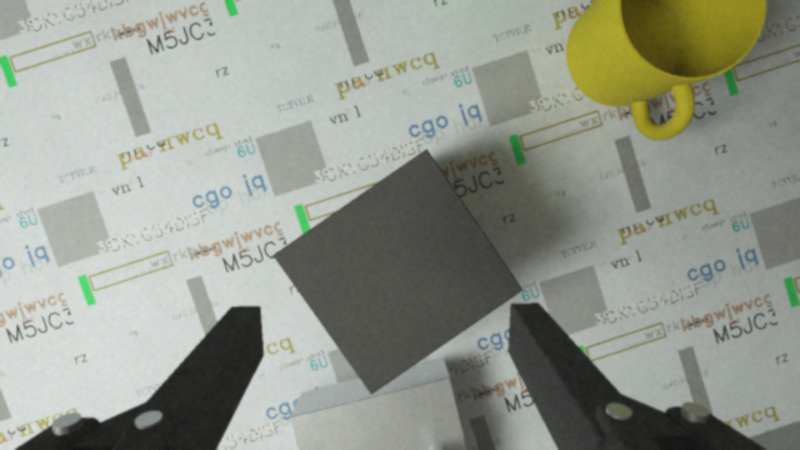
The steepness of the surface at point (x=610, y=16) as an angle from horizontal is 89°.
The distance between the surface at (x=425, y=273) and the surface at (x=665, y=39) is 9.5 inches.
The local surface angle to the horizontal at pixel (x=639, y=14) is 0°.
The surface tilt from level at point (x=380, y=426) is 0°.
